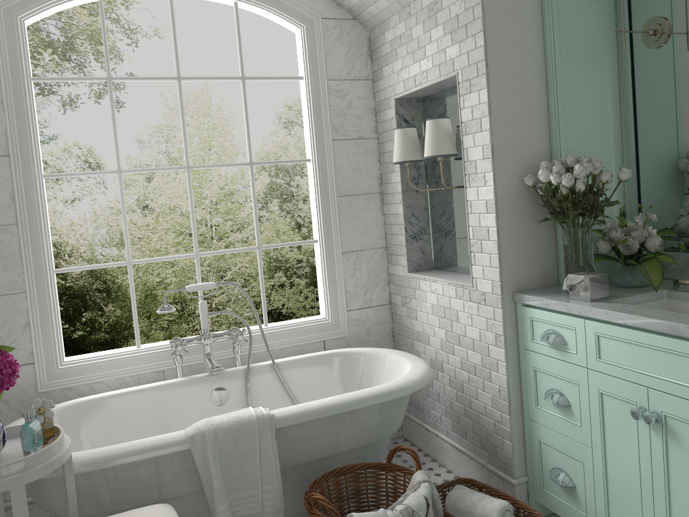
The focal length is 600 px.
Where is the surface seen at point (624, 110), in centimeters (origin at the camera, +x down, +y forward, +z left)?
(-63, 307, -144)

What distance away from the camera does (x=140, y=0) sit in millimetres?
8153

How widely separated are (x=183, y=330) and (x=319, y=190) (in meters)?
5.42

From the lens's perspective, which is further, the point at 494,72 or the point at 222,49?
the point at 222,49

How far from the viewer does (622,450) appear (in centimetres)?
241

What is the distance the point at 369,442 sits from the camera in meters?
2.88

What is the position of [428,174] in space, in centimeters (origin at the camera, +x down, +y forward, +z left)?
(-37, 377, -53)

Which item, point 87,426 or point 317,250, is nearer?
point 87,426

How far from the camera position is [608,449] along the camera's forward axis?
2477 millimetres

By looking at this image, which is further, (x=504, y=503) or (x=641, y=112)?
(x=641, y=112)

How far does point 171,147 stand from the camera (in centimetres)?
837

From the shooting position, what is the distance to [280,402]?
3418 mm

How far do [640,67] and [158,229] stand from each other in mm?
6776

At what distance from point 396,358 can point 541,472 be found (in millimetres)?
936

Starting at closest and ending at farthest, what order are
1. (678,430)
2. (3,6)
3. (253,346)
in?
1. (678,430)
2. (3,6)
3. (253,346)

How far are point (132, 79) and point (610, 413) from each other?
2.96 meters

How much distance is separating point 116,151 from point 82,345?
216 inches

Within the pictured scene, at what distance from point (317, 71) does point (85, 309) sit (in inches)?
226

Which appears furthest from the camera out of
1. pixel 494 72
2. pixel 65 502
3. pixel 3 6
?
pixel 3 6

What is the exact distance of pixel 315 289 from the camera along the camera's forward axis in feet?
30.4

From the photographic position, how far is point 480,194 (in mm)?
2972

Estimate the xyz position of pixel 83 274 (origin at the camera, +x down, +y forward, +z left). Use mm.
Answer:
(547, 7980, 3490)

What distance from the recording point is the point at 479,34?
2851 millimetres
